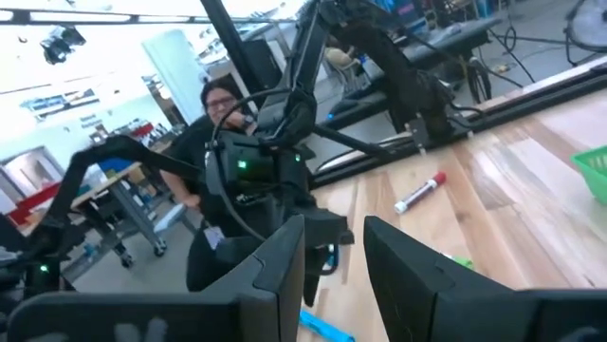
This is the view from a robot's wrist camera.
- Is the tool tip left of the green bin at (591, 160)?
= Yes
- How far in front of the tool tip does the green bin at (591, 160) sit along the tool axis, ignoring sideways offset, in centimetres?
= 27.0
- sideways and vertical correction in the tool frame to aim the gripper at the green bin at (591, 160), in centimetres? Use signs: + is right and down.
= 35.0, 6.4
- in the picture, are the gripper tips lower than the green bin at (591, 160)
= Yes
